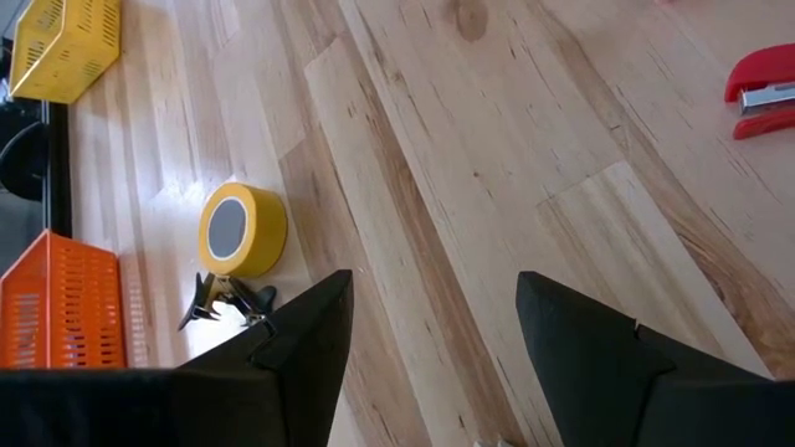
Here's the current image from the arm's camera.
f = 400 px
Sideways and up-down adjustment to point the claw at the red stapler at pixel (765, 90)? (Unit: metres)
Right: 0.110 m; up: 0.053 m.
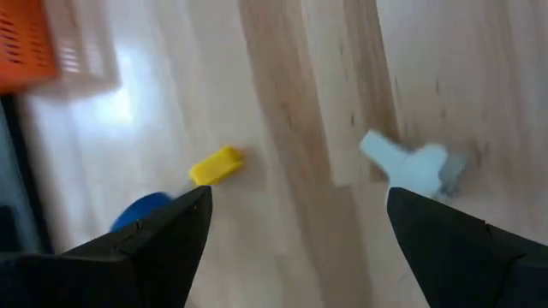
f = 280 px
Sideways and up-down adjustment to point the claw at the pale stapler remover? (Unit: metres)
Right: 0.053 m; up: 0.008 m.
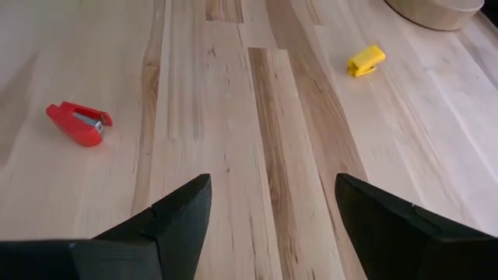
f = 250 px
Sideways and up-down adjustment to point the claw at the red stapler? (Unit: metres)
Left: 0.137 m; up: 0.005 m.
